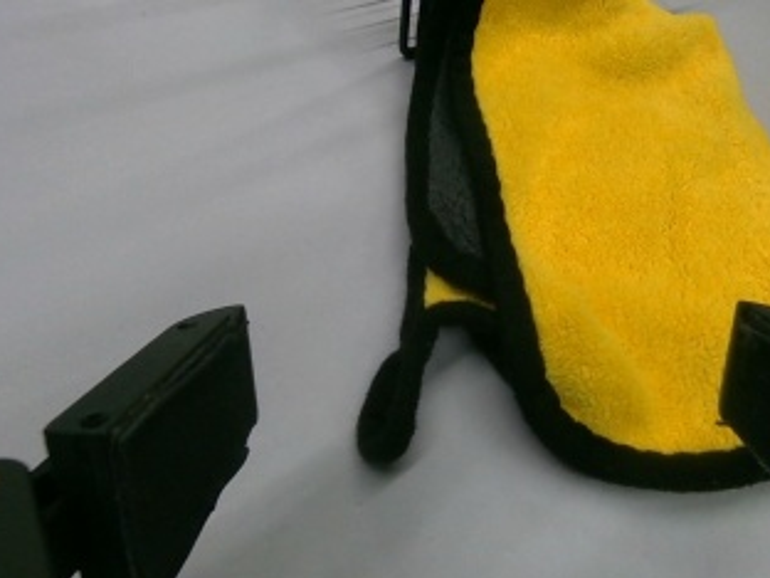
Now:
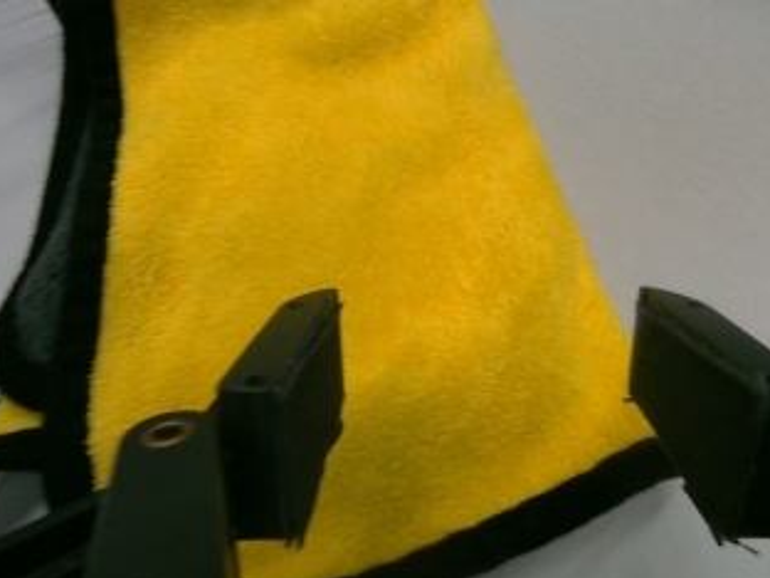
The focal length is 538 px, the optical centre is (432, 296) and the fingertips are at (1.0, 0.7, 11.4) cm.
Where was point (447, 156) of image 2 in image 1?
[723, 160]
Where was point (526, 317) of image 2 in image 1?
out of view
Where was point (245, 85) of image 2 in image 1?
[556, 82]
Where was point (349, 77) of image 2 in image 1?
[630, 90]
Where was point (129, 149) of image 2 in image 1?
[489, 113]
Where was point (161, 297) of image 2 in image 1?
[530, 226]
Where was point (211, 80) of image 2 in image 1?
[532, 74]
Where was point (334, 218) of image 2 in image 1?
[651, 190]
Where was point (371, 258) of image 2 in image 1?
[687, 223]
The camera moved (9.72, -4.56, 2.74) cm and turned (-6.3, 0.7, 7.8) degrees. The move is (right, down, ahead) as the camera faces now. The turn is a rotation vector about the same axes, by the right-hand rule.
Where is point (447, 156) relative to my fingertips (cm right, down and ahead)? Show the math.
Match in image 1: (723, 160)
Lens distortion: small
Without the rotation = (723, 160) rotated by (6.3, -0.7, -7.8) degrees = (700, 57)
Parallax in x = 700 - 447 = 253 px
Pixels from centre = 700 - 432 = 268 px
Depth = (focal length · move right - pixels from centre · move ahead) / parallax = (538 · 9.72 - 268 · 2.74) / 253 = (5229.36 - 734.32) / 253 = 4495.04 / 253 = 17.8 cm
Right of the camera = (x - centre x) · depth / focal length = (447 - 432) · 17.8 / 538 = 0.5 cm
Down from the camera = (y - centre y) · depth / focal length = (156 - 296) · 17.8 / 538 = -4.6 cm
From the fingertips = (right, down, depth) - fingertips = (0.5, -4.6, 17.8) - (1.0, 0.7, 11.4) = (-0.5, -5.3, 6.4) cm
Is that point where the fingertips would close? no
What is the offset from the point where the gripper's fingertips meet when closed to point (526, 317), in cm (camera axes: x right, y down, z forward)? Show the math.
Match in image 1: out of view, so can't triangulate
Estimated depth ≈ 14.6 cm
Right of the camera = (x - centre x) · depth / focal length = (526 - 432) · 14.6 / 538 = 2.6 cm
Down from the camera = (y - centre y) · depth / focal length = (317 - 296) · 14.6 / 538 = 0.6 cm
From the fingertips = (right, down, depth) - fingertips = (2.6, 0.6, 14.6) - (1.0, 0.7, 11.4) = (1.6, -0.1, 3.2) cm
Is that point where the fingertips would close? no
